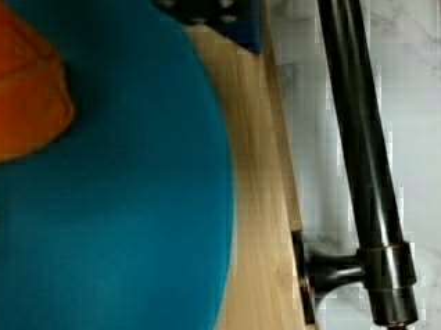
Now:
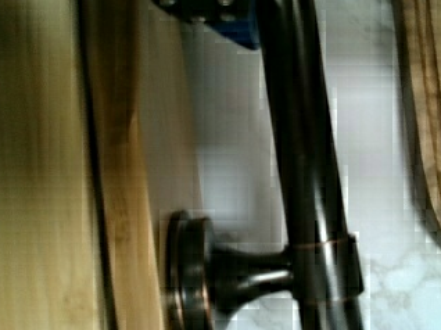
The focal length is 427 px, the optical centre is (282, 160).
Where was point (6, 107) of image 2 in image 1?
[235, 154]
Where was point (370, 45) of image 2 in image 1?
[437, 80]
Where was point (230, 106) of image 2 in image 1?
[326, 136]
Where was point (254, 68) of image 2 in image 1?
hidden
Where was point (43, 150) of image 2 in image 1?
[259, 180]
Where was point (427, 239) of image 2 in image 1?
out of view
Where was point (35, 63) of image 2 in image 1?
[251, 127]
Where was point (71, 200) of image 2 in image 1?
[277, 209]
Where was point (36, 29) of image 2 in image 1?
[250, 106]
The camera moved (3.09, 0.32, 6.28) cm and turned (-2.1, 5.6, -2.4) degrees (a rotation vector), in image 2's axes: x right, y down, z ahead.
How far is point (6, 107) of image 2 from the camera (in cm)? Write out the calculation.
In image 1: (235, 154)
Lens distortion: small
Without the rotation = (235, 154) rotated by (2.1, -5.6, 2.4) degrees = (193, 135)
Parallax in x = 193 - 6 = 187 px
Pixels from centre = 193 - 282 = -89 px
Depth = (focal length * move right - pixels from centre * move ahead) / parallax = (427 * 3.09 - (-89) * 6.28) / 187 = (1319.43 - (-558.92)) / 187 = 1878.35 / 187 = 10.0 cm
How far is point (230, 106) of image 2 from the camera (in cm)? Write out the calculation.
In image 1: (326, 136)
Lens distortion: small
Without the rotation = (326, 136) rotated by (2.1, -5.6, 2.4) degrees = (285, 121)
Parallax in x = 285 - 230 = 55 px
Pixels from centre = 285 - 282 = 3 px
Depth = (focal length * move right - pixels from centre * move ahead) / parallax = (427 * 3.09 - 3 * 6.28) / 55 = (1319.43 - 18.84) / 55 = 1300.59 / 55 = 23.6 cm
